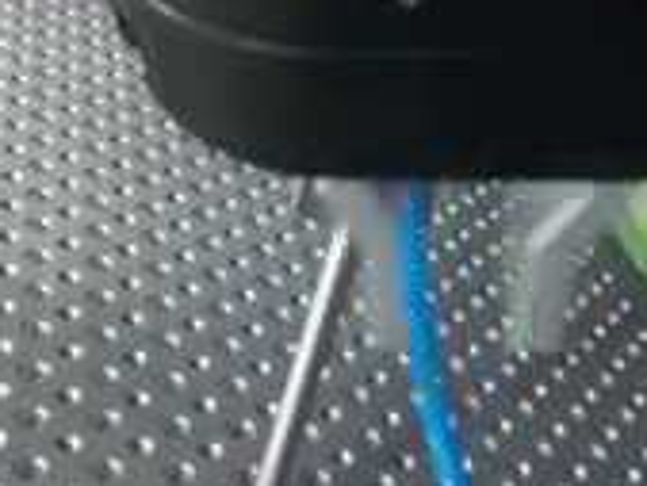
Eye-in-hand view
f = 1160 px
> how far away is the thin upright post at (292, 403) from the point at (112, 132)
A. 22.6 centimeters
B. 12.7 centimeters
A
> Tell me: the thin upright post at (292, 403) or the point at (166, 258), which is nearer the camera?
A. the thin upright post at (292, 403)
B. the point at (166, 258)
A
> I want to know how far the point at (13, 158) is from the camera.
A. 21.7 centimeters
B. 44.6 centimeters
B
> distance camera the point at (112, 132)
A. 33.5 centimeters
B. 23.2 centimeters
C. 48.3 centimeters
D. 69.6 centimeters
C
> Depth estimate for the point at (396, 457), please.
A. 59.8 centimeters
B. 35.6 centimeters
B
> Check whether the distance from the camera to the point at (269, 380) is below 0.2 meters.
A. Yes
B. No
B
